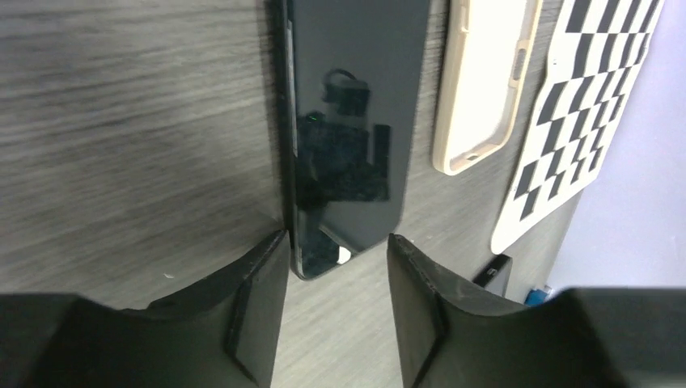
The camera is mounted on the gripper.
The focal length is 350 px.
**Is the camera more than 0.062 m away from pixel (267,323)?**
Yes

